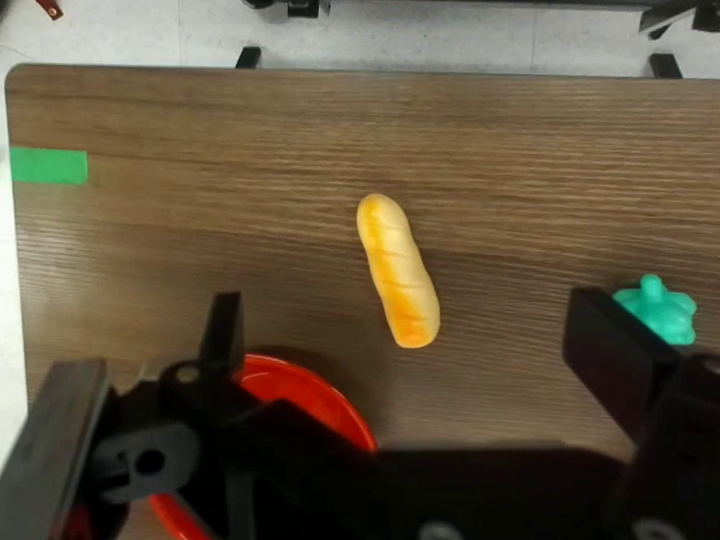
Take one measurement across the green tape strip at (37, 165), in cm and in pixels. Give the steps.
Actual size: about 5.7 cm
Edge pixels: (10, 164), (87, 168)
Size in the image = sqrt((87 - 10)^2 + (168 - 164)^2) = 77 px
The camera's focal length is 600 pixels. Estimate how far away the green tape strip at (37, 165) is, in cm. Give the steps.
Distance = focal length * actual size / size in the image = 600 * 5.7 / 77 = 44.4 cm
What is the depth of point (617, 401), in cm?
13.6
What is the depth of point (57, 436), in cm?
9.6
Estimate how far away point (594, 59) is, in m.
0.886
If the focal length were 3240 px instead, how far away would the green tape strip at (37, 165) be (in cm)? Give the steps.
Distance = focal length * actual size / size in the image = 3240 * 5.7 / 77 = 239.8 cm
